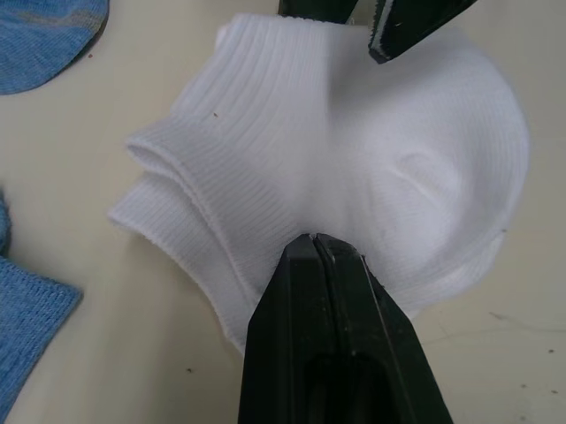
Estimate depth: the folded white socks located at (353, 150). [meters] About 0.104 meters
I want to know how far the spot at pixel (432, 114) is from the camera. [meters] About 0.106 meters
what is distance between the spot at pixel (195, 84) and the folded white socks located at (353, 150)
[meters] About 0.048 meters
Work out how far the spot at pixel (195, 84) is from the camera's viewpoint. [meters] About 0.094 meters
Report the depth value at the spot at pixel (158, 340). [meters] About 0.100 meters
